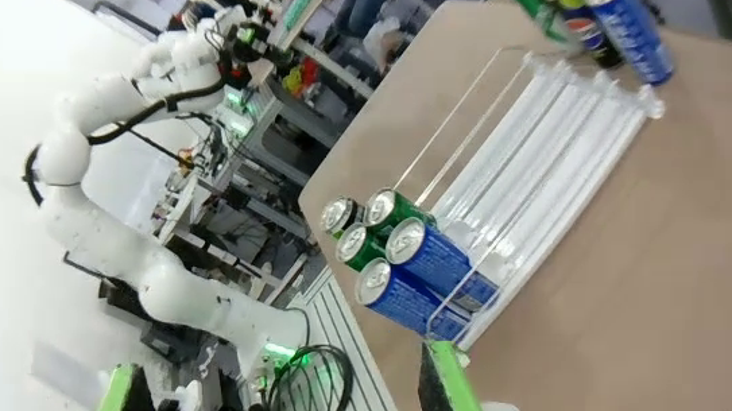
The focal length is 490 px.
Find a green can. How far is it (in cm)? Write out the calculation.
Position in the image: (356, 248)
Edge pixels: (345, 263), (373, 235)
Span in pixels = sqrt((373 - 345)**2 + (263 - 235)**2) = 40 px
Actual span ~ 4.4 cm
Distance = focal length * actual span / span in pixels = 490 * 4.4 / 40 = 53.9 cm
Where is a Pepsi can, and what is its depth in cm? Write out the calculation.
Position in the image: (419, 249)
Edge pixels: (429, 285), (456, 245)
Span in pixels = sqrt((456 - 429)**2 + (285 - 245)**2) = 48 px
Actual span ~ 4.9 cm
Distance = focal length * actual span / span in pixels = 490 * 4.9 / 48 = 50.0 cm
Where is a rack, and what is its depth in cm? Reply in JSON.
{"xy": [545, 144], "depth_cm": 55.3}
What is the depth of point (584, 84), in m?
0.525
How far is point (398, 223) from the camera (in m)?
0.533
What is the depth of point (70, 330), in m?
3.230
